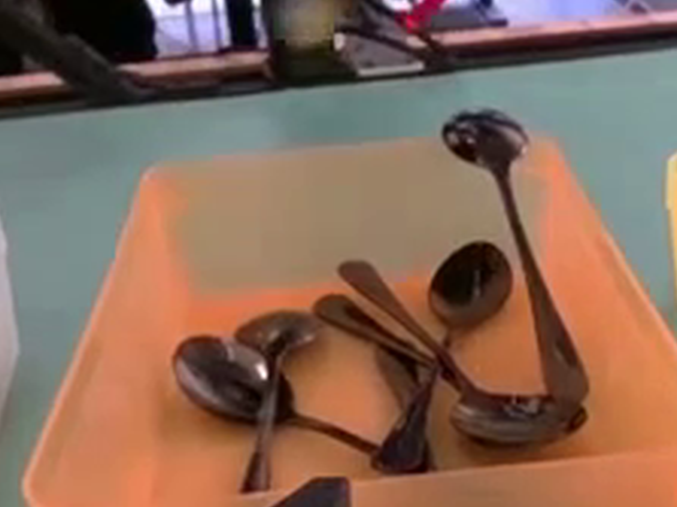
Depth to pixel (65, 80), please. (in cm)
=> roughly 88.4 cm
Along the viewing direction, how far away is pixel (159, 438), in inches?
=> roughly 15.4 in
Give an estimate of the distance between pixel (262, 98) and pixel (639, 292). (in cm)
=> roughly 56.0 cm
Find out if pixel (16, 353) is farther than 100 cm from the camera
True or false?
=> false
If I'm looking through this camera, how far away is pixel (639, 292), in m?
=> roughly 0.327 m
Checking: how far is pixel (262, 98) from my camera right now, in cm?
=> roughly 84.5 cm
